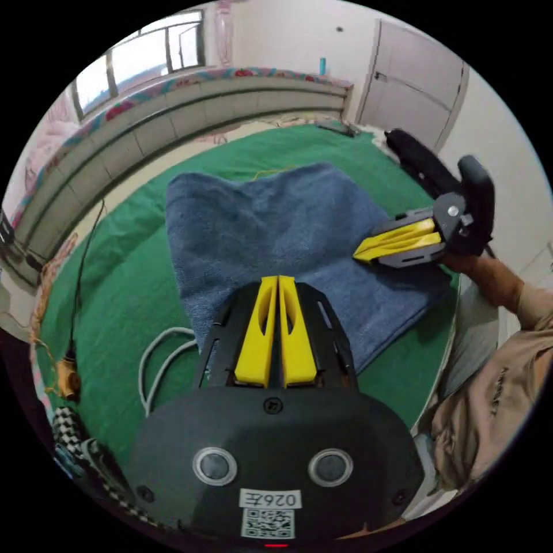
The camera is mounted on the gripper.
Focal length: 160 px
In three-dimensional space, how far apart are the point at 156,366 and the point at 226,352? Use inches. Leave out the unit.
6.1
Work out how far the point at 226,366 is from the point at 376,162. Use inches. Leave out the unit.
24.6
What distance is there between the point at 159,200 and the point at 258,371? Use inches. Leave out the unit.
14.1
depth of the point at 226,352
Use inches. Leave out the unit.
2.7
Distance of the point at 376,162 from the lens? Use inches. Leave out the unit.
15.0
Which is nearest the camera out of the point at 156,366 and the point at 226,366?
point at 226,366
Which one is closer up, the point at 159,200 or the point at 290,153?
point at 159,200
